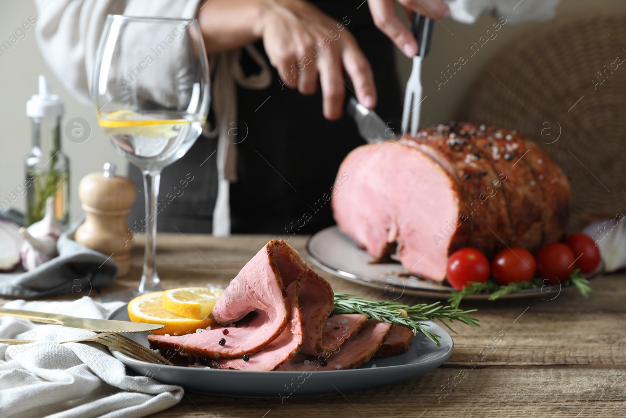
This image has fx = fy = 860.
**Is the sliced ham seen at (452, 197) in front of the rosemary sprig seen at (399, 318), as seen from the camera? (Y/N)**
N

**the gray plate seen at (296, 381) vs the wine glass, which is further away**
the wine glass

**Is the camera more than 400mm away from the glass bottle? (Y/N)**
Y

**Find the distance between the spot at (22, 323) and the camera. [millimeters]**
687mm

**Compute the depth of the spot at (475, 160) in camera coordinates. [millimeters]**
935mm

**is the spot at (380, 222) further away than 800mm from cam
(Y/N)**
Y

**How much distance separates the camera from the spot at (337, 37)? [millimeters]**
1009mm

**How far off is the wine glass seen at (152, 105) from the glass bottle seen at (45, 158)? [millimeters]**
274mm

